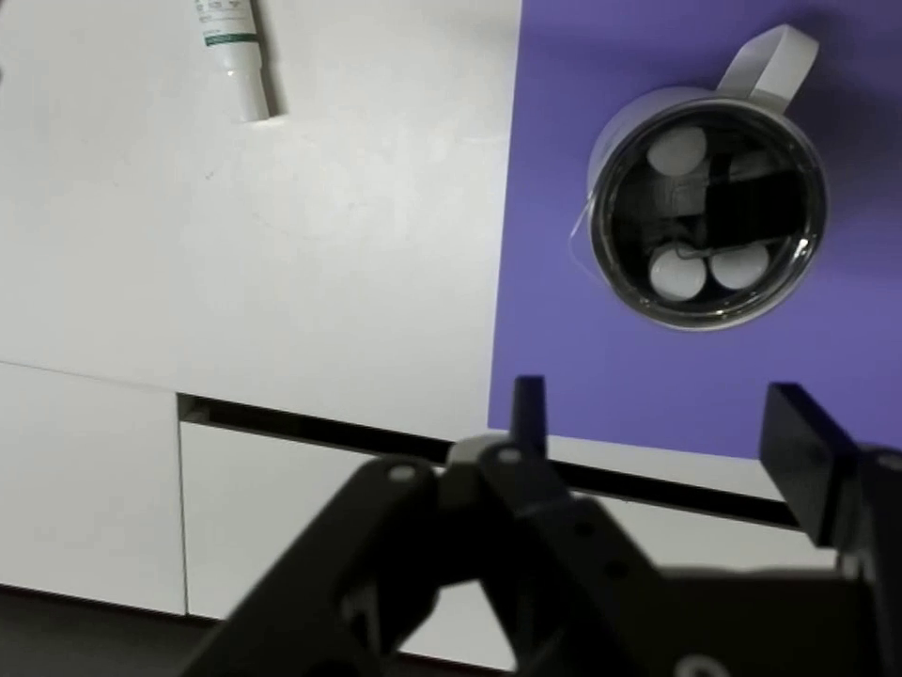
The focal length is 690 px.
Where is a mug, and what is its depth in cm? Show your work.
Pixel: (744, 106)
Opposite edges: (588, 186), (822, 173)
Size in pixels = √((822 − 588)² + (186 − 173)²) = 234 px
True size ≈ 8.1 cm
Distance = focal length × true size ÷ size in pixels = 690 × 8.1 ÷ 234 = 23.9 cm
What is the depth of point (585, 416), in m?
0.393
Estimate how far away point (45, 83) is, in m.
0.342
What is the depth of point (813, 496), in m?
0.141
